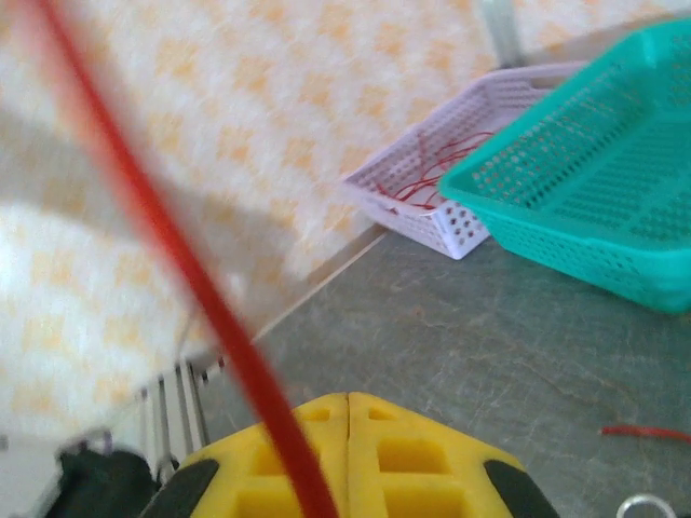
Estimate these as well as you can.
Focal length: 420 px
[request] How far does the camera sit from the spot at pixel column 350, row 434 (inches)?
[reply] about 2.8 inches
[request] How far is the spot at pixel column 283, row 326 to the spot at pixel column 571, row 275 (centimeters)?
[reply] about 36.4 centimeters
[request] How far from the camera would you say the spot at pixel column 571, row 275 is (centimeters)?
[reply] about 40.0 centimeters
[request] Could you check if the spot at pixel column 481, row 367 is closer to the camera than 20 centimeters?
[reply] no
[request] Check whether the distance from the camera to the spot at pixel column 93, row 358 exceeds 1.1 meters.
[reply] no
